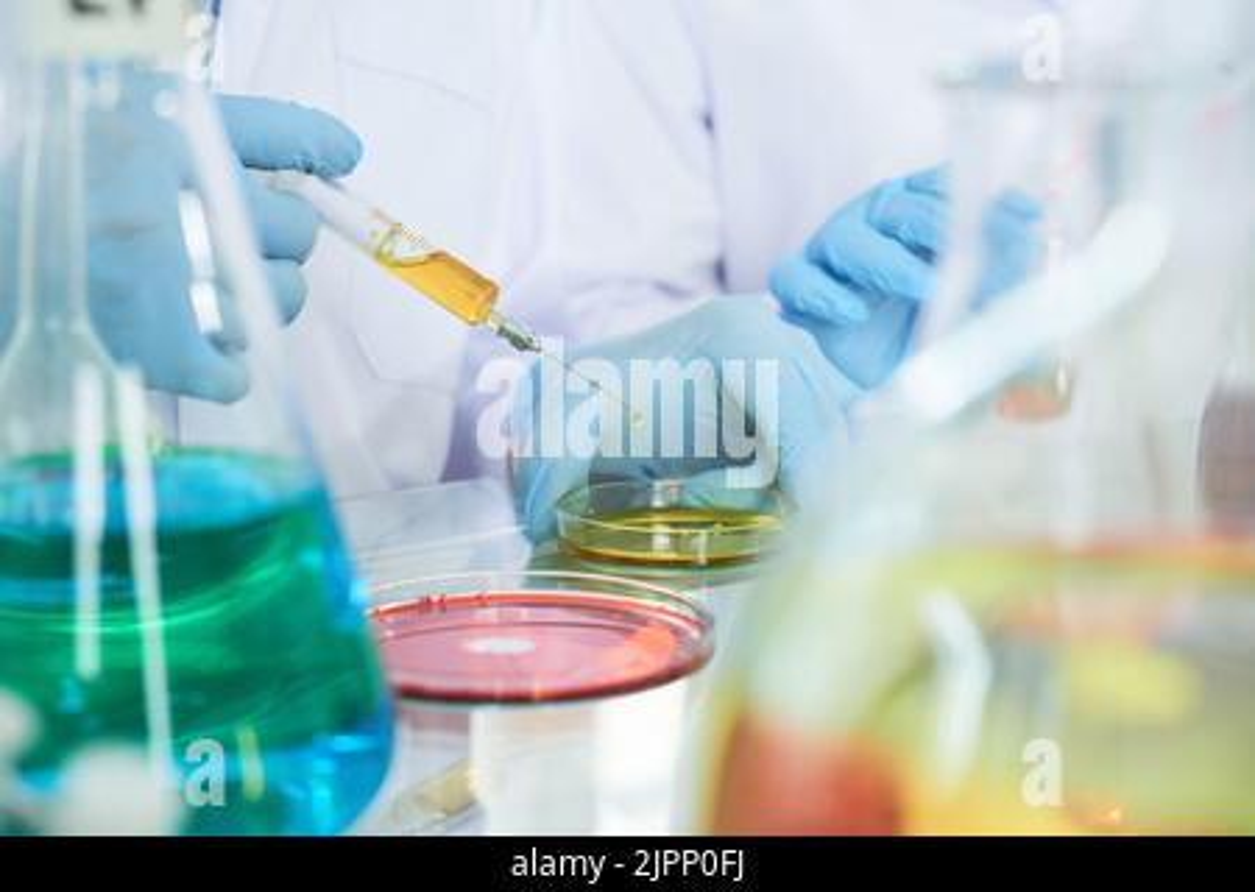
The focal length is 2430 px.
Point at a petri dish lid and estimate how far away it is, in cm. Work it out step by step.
Pixel: (536, 645)
Opposite edges: (380, 648), (712, 642)
Size in pixels = sqrt((712 - 380)^2 + (648 - 642)^2) = 332 px
Real size ≈ 8.6 cm
Distance from the camera = focal length * real size / size in pixels = 2430 * 8.6 / 332 = 62.9 cm
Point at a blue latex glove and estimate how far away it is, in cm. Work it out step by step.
Pixel: (687, 416)
Opposite edges: (517, 450), (838, 372)
Size in pixels = sqrt((838 - 517)^2 + (450 - 372)^2) = 330 px
Real size ≈ 12.2 cm
Distance from the camera = focal length * real size / size in pixels = 2430 * 12.2 / 330 = 89.8 cm
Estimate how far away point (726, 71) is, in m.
1.215
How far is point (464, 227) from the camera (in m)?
1.143
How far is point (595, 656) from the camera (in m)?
0.626
